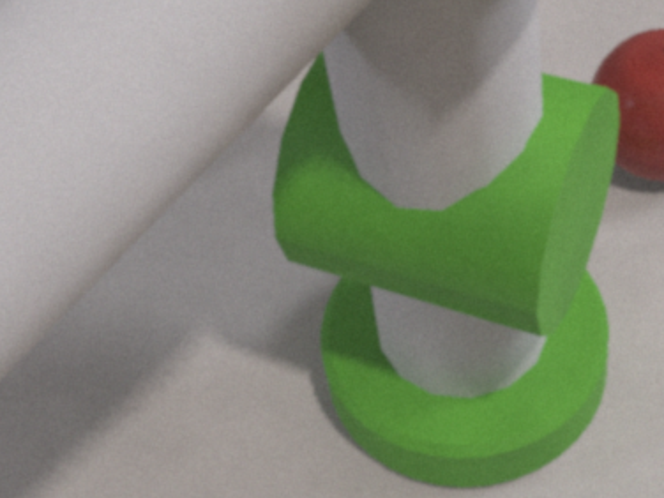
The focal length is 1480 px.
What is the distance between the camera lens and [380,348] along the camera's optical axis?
0.677 m

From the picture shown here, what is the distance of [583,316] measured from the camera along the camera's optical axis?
67.4 centimetres

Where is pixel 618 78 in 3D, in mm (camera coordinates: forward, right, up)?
(719, 140, 83)

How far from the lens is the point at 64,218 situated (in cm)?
39.8

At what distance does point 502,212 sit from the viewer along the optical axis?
537 mm

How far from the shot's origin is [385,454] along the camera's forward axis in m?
0.666

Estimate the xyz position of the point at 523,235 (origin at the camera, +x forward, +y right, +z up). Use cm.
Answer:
(53.6, 7.0, 0.5)

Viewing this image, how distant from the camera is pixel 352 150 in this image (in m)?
0.551

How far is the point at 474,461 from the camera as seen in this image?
0.646 metres

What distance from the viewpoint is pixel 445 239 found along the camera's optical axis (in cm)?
54.8

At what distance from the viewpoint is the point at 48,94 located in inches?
15.41

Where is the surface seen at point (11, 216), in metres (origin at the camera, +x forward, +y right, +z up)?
(0.393, -0.085, 0.009)
